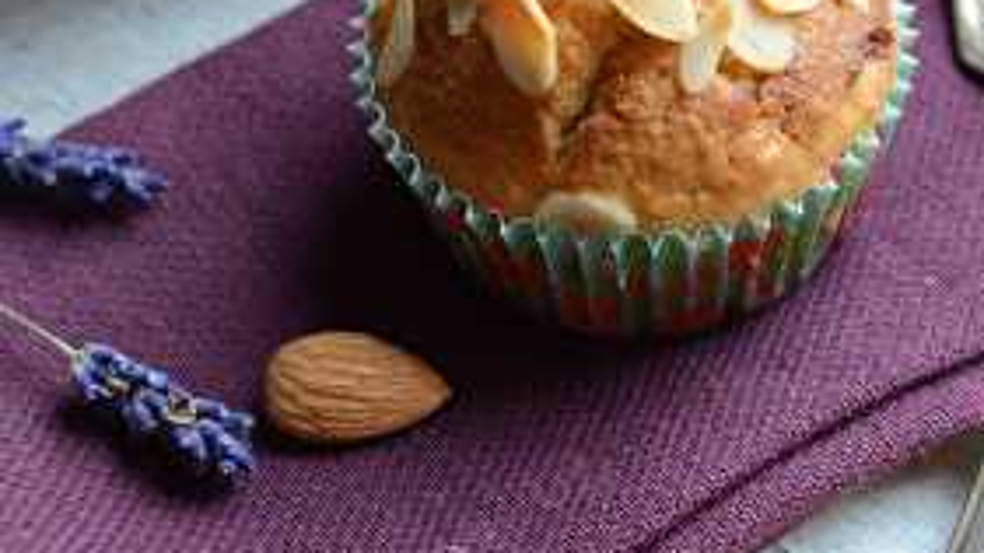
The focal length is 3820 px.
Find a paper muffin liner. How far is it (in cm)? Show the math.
Pixel: (635, 257)
Edge pixels: (425, 215), (838, 229)
Span in pixels = sqrt((838 - 425)^2 + (229 - 215)^2) = 413 px
Physical span ≈ 5.3 cm
Depth = focal length * physical span / span in pixels = 3820 * 5.3 / 413 = 49.0 cm
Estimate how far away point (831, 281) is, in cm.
50.8
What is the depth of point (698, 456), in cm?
48.1
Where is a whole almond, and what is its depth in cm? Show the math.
Pixel: (348, 390)
Edge pixels: (264, 390), (449, 393)
Span in pixels = sqrt((449 - 264)^2 + (393 - 390)^2) = 185 px
Physical span ≈ 2.4 cm
Depth = focal length * physical span / span in pixels = 3820 * 2.4 / 185 = 49.6 cm
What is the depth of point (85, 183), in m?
0.515
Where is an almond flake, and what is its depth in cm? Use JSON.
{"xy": [520, 36], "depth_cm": 48.2}
